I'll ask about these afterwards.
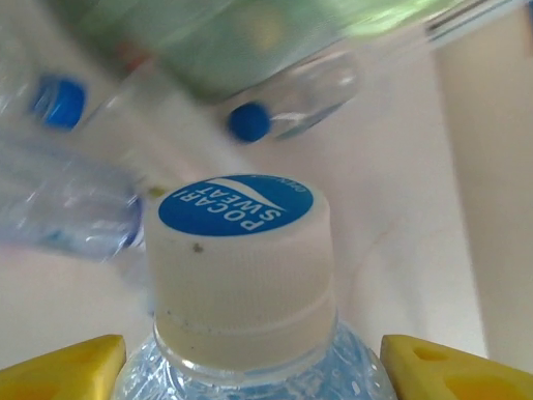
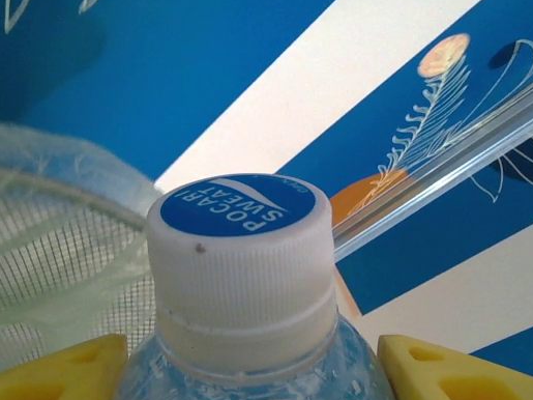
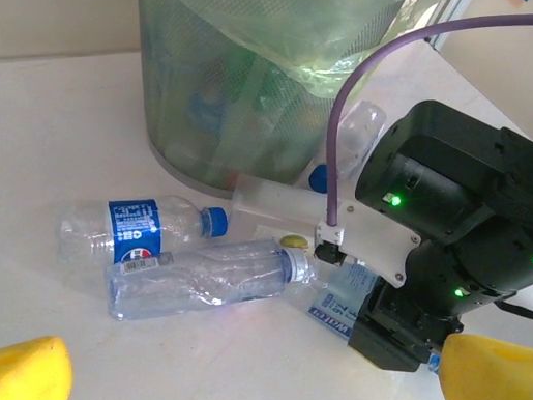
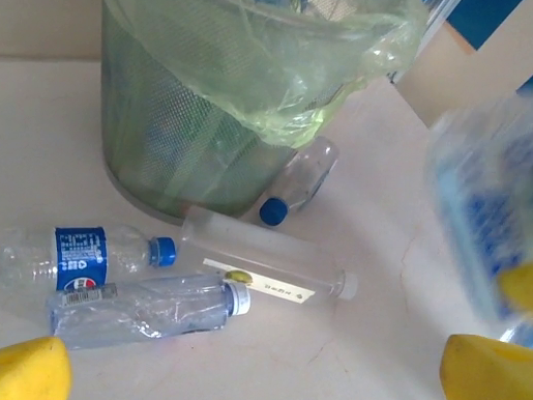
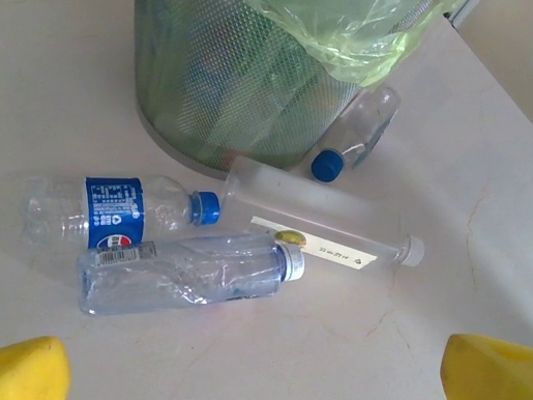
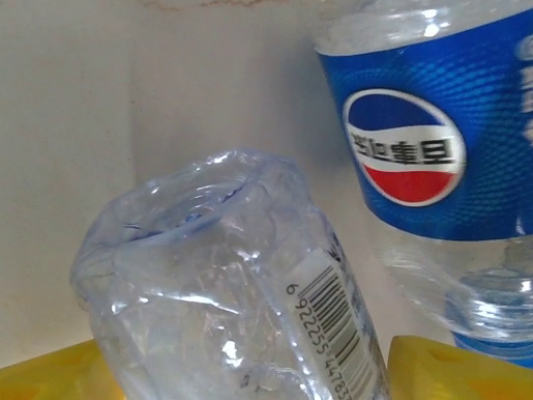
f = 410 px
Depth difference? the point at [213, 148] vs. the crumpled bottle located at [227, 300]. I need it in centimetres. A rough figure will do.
Roughly 3 cm farther from the camera.
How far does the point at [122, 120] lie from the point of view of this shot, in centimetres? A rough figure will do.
About 9 cm from the camera.
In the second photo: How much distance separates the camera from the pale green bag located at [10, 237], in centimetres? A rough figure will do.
16 cm.
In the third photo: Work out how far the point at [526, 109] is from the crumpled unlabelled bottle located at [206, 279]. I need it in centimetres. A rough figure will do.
Straight line: 73 cm.
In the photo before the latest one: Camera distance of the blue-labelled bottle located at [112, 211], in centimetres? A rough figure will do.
Depth: 30 cm.
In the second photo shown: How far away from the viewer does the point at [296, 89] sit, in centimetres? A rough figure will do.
Looks like 34 cm.
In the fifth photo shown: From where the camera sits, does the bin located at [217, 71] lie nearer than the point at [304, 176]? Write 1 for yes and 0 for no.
1
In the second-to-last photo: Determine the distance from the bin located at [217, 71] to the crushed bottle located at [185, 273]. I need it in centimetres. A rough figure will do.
The distance is about 15 cm.
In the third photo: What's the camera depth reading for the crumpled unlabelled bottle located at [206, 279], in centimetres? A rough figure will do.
About 35 cm.
